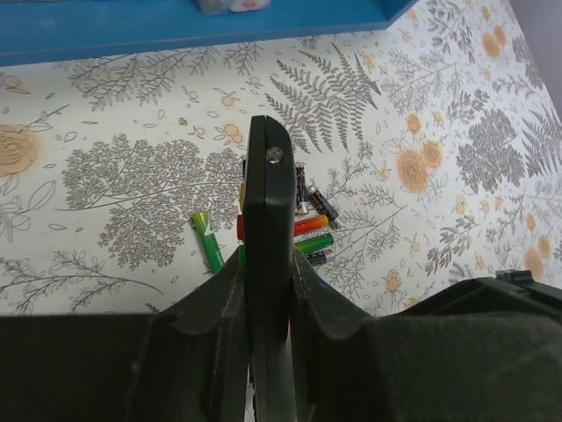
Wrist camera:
Which lies at a shorter distance from the camera: the surface at (483, 157) or the surface at (55, 108)?
I'd say the surface at (55, 108).
what depth is the surface at (234, 96) at
It's about 27 centimeters away.
Out of the surface at (255, 312) and the surface at (557, 163), which is closer in?
The surface at (255, 312) is in front.
